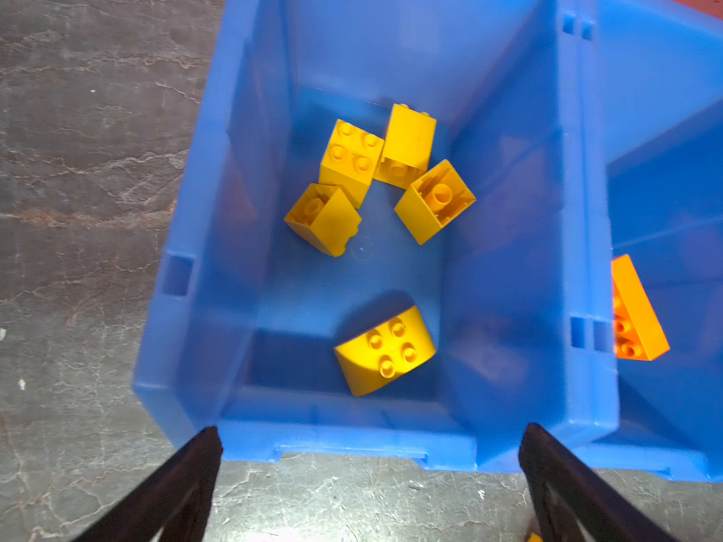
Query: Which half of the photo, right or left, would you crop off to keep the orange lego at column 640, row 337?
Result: left
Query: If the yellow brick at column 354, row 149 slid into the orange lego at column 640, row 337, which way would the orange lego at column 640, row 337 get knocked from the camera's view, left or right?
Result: right
